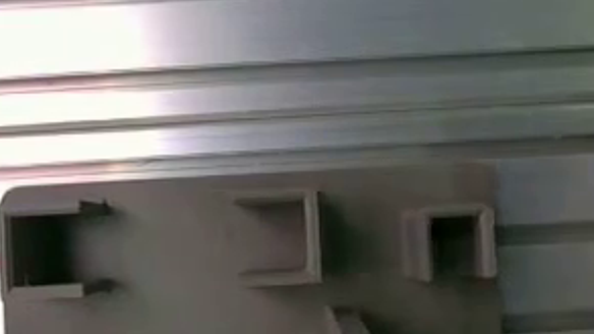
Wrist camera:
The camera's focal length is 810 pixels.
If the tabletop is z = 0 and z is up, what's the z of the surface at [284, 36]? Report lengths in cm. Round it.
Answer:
0 centimetres.
